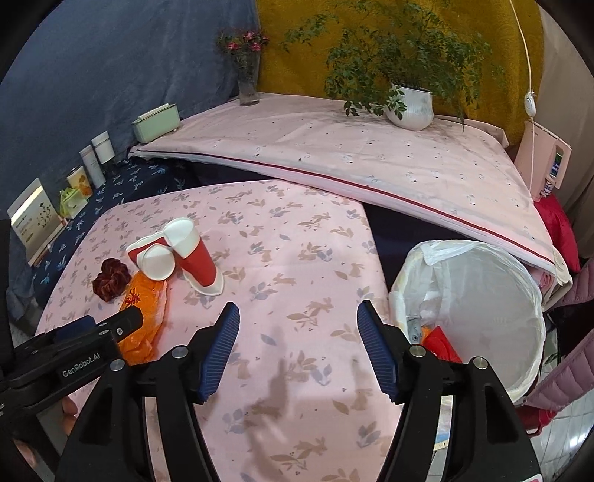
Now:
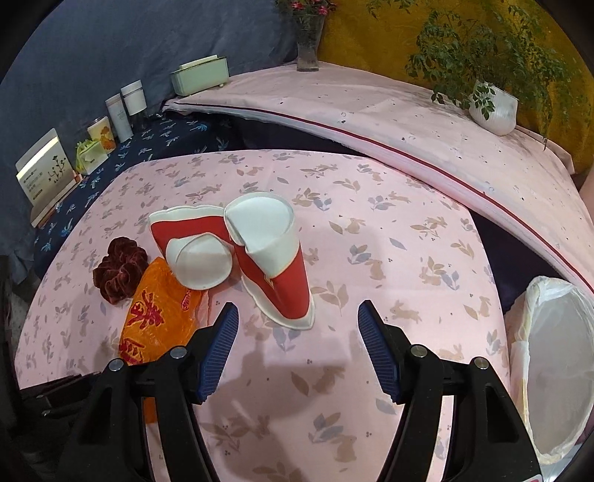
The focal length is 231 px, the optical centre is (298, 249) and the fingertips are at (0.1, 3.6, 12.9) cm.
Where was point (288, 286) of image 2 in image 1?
[197, 266]
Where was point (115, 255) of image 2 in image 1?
[106, 270]
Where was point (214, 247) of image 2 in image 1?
[161, 251]
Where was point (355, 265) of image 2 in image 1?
[252, 255]
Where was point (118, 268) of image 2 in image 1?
[109, 278]
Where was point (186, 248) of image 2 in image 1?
[146, 255]
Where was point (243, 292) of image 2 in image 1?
[184, 279]
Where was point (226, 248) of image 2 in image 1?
[169, 251]
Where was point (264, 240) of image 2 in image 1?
[177, 240]
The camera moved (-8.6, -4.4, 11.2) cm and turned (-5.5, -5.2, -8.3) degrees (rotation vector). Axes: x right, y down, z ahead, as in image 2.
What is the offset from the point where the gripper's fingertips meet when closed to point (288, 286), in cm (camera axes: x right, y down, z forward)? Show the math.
Same point in image 1: (197, 266)
Lens distortion: too large to triangulate
Depth ≈ 13.6 cm
Right of the camera = (x - centre x) * depth / focal length = (288 - 298) * 13.6 / 231 = -0.6 cm
Down from the camera = (y - centre y) * depth / focal length = (286 - 249) * 13.6 / 231 = 2.2 cm
From the fingertips = (right, down, depth) - fingertips = (-0.6, 2.2, 13.6) - (0.1, 3.6, 12.9) = (-0.7, -1.4, 0.7) cm
Between the fingers? maybe
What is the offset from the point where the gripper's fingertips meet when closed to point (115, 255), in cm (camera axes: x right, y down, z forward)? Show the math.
Same point in image 1: (106, 270)
Lens distortion: too large to triangulate
Depth ≈ 20.1 cm
Right of the camera ≈ -20.8 cm
Down from the camera ≈ 0.7 cm
From the fingertips = (right, down, depth) - fingertips = (-20.8, 0.7, 20.1) - (0.1, 3.6, 12.9) = (-20.9, -2.9, 7.2) cm
Between the fingers? no
